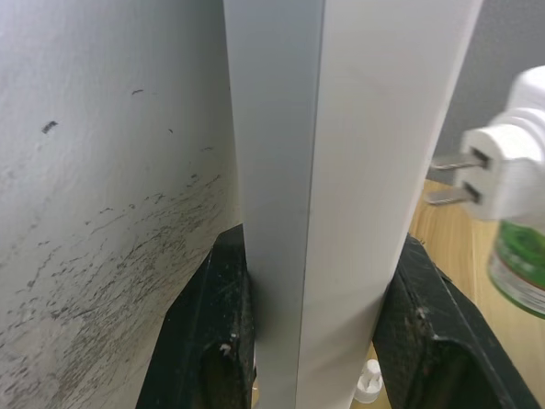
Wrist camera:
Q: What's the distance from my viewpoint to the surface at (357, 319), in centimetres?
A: 7.2 centimetres
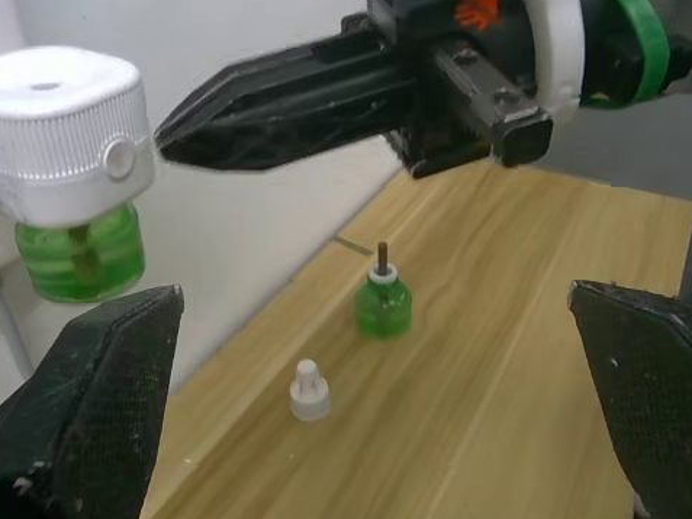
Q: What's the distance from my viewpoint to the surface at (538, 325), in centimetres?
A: 44.1 centimetres
